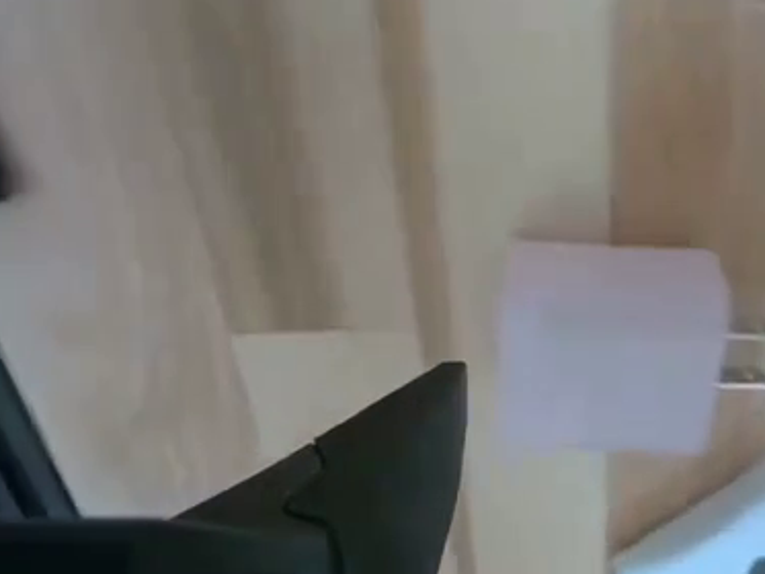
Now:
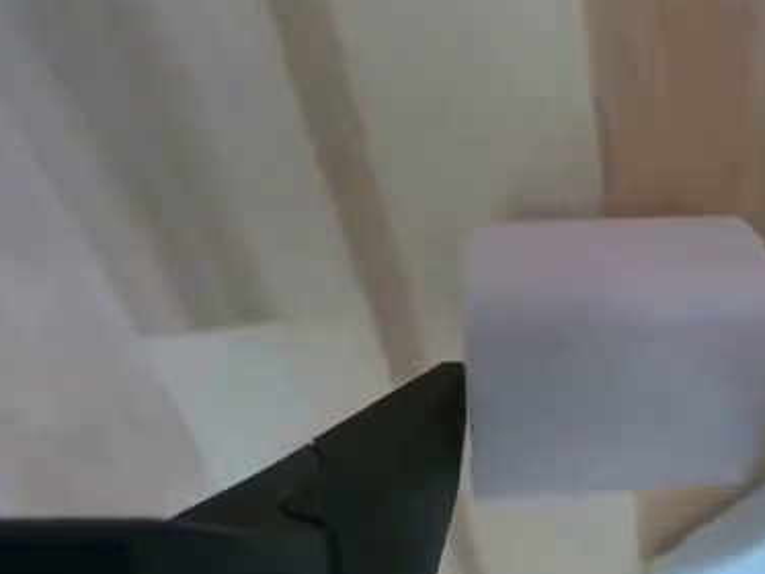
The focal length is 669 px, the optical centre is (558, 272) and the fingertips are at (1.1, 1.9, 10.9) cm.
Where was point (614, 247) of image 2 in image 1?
[617, 273]
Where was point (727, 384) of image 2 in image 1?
[685, 392]
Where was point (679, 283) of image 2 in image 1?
[664, 306]
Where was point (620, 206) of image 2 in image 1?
[623, 236]
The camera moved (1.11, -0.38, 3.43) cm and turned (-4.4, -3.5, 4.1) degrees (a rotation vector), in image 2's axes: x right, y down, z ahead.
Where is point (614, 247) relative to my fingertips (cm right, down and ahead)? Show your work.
In image 1: (617, 273)
Lens distortion: small
Without the rotation = (617, 273) rotated by (4.4, 3.5, -4.1) degrees = (657, 216)
Disparity in x = 657 - 614 = 43 px
Pixels from centre = 657 - 558 = 99 px
Depth = (focal length * move right - pixels from centre * move ahead) / disparity = (669 * 1.11 - 99 * 3.43) / 43 = (742.59 - 339.57) / 43 = 403.02 / 43 = 9.4 cm
Right of the camera = (x - centre x) * depth / focal length = (614 - 558) * 9.4 / 669 = 0.8 cm
Down from the camera = (y - centre y) * depth / focal length = (247 - 272) * 9.4 / 669 = -0.4 cm
Offset = (right, down, depth) - fingertips = (0.8, -0.4, 9.4) - (1.1, 1.9, 10.9) = (-0.3, -2.3, -1.5) cm
Is that point where the fingertips would close? no
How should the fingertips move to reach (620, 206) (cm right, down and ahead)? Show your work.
In image 1: (623, 236)
Lens distortion: small
Without the rotation = (623, 236) rotated by (4.4, 3.5, -4.1) degrees = (661, 178)
Disparity in x = 661 - 620 = 41 px
Pixels from centre = 661 - 558 = 103 px
Depth = (focal length * move right - pixels from centre * move ahead) / disparity = (669 * 1.11 - 103 * 3.43) / 41 = (742.59 - 353.29) / 41 = 389.3 / 41 = 9.5 cm
Right of the camera = (x - centre x) * depth / focal length = (620 - 558) * 9.5 / 669 = 0.9 cm
Down from the camera = (y - centre y) * depth / focal length = (206 - 272) * 9.5 / 669 = -0.9 cm
Offset = (right, down, depth) - fingertips = (0.9, -0.9, 9.5) - (1.1, 1.9, 10.9) = (-0.2, -2.8, -1.4) cm
Is that point where the fingertips would close? no
